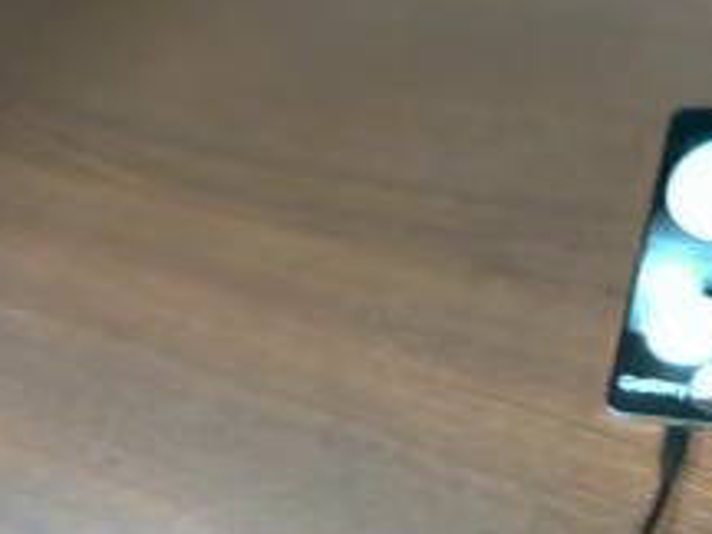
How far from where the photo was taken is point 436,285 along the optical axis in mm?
550

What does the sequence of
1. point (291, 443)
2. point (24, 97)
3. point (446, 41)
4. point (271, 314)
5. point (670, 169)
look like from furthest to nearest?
point (24, 97), point (446, 41), point (271, 314), point (291, 443), point (670, 169)

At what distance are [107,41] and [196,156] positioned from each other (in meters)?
0.16

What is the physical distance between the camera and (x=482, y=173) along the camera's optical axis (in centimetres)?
57.2

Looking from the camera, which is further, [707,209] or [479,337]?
[479,337]

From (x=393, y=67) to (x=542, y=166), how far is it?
134 millimetres

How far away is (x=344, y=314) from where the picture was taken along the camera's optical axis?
1.866 feet

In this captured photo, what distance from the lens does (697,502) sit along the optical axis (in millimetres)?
428

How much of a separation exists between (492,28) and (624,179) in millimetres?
146

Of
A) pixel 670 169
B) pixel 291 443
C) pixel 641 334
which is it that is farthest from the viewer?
pixel 291 443

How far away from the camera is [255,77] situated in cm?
69.8

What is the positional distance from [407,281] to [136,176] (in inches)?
8.81

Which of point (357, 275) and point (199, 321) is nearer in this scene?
point (357, 275)

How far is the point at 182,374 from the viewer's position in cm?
60.1

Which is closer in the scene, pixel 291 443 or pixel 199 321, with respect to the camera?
pixel 291 443

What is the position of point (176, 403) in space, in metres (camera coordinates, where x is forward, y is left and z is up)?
(0.593, 0.091, -0.072)

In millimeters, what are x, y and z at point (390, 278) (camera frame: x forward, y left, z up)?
(567, -20, -6)

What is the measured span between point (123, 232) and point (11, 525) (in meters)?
0.18

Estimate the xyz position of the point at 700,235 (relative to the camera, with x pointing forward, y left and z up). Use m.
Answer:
(0.481, -0.161, 0.015)

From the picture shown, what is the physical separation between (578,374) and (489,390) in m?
0.04

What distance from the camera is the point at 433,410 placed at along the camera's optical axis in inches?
20.20

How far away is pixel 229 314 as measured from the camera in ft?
1.99

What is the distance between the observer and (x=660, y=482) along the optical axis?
17.32 inches
